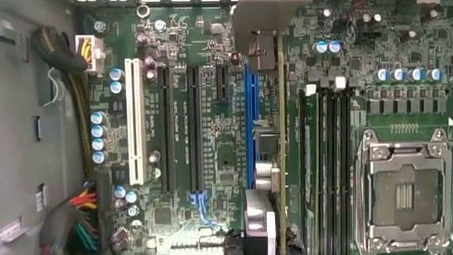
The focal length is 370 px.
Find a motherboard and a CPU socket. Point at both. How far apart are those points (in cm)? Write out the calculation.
Motherboard: at (396, 80), depth ≈ 26.4 cm
CPU socket: at (402, 177), depth ≈ 27.4 cm
Gap across the image ≈ 7.3 cm
Depth gap = 27.4 − 26.4 = 1.0 cm
Straight-line distance = √(gap across the image² + depth gap²) = √(7.3² + 1.0²) = 7.4 cm
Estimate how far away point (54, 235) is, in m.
0.197
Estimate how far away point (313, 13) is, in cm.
26.4
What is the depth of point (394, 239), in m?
0.277
